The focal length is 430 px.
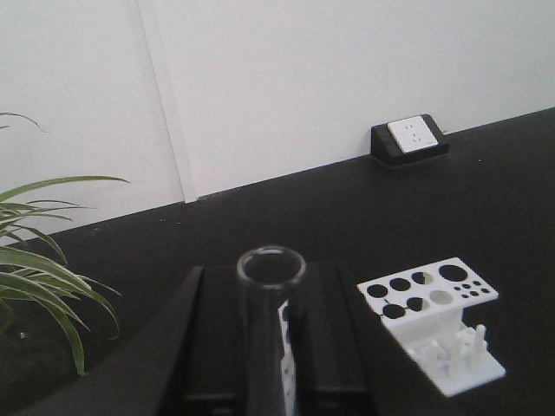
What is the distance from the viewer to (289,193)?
892 mm

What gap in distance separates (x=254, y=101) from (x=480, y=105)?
57.9cm

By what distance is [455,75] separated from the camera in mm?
994

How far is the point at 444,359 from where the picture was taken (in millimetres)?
484

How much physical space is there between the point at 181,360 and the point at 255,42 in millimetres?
798

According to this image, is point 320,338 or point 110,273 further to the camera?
point 110,273

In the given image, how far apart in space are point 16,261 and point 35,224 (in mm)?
543

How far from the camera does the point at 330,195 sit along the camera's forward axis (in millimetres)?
867

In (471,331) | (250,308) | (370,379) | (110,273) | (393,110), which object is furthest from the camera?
(393,110)

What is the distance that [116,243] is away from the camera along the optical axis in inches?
31.36

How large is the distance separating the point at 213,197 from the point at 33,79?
0.392 m

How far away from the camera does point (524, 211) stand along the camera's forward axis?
2.463ft

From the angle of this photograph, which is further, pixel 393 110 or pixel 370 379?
pixel 393 110

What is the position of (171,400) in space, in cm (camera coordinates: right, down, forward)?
(-1.6, 3.5, 7.2)

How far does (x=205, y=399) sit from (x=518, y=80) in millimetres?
1199

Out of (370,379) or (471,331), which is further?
(471,331)

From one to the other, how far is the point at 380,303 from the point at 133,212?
0.590 meters

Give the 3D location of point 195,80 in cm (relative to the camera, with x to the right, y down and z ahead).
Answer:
(-13.9, -20.8, 81.2)

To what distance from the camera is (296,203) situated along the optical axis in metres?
0.853

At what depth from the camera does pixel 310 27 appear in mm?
838

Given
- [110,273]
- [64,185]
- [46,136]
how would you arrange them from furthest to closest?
[64,185], [46,136], [110,273]

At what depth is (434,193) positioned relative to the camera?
831 mm

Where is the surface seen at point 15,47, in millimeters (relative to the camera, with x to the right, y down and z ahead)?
(-412, -232, 698)
